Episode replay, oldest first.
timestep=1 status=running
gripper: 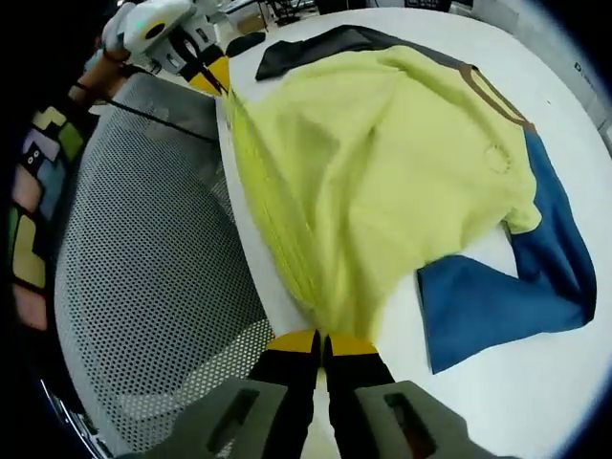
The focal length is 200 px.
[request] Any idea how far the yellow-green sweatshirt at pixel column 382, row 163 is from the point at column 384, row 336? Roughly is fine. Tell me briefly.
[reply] I get 134 millimeters.
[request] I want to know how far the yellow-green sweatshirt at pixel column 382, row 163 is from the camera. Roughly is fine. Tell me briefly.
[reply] Roughly 151 millimeters.
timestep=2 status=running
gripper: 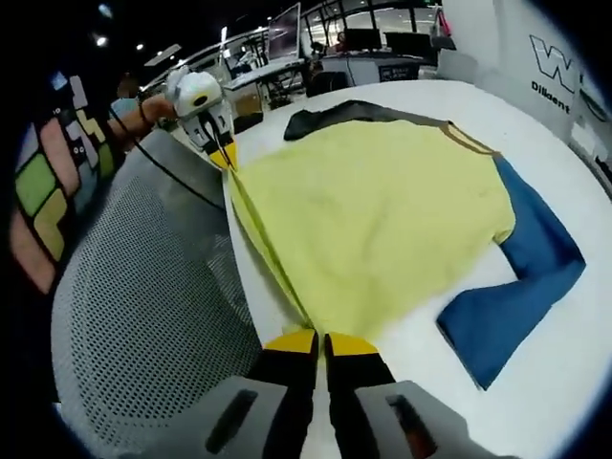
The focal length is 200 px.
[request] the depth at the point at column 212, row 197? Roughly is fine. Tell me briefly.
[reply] The point at column 212, row 197 sits about 279 millimeters away.
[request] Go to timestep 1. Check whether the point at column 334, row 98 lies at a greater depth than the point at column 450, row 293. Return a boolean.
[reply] True
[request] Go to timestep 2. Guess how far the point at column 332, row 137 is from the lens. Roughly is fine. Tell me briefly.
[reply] I'd say 316 millimeters.
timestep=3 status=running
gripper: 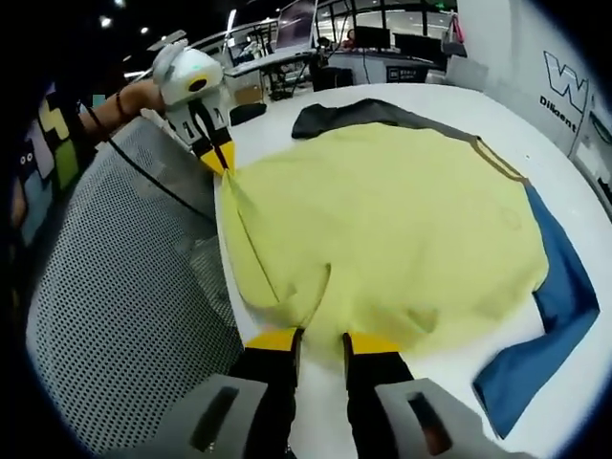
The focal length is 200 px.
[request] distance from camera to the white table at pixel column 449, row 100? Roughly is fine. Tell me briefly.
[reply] Somewhere near 399 millimeters.
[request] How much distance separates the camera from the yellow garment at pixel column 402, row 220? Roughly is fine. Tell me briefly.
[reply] Its depth is about 175 millimeters.
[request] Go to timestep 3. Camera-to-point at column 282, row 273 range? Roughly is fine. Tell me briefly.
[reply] Close to 159 millimeters.
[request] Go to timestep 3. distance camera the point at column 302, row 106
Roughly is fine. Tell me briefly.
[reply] Its depth is about 384 millimeters.
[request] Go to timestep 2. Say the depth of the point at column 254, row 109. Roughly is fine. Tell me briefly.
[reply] Depth: 3158 millimeters.
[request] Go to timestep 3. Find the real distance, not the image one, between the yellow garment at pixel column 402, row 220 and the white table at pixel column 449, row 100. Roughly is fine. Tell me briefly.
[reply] Best guess: 556 millimeters.
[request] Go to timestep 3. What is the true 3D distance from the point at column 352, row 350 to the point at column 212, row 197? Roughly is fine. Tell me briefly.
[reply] Close to 255 millimeters.
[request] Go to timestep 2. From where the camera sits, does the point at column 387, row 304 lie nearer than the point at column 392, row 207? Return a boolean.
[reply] True
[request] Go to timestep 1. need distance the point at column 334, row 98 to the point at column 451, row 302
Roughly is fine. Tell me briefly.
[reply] approx 219 millimeters
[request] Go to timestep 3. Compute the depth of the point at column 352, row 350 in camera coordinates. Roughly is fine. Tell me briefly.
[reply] Its depth is about 89 millimeters.
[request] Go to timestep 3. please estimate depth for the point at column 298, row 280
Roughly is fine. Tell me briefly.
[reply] The point at column 298, row 280 sits about 153 millimeters away.
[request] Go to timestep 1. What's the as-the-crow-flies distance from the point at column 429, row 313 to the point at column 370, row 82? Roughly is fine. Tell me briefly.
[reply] Roughly 236 millimeters.
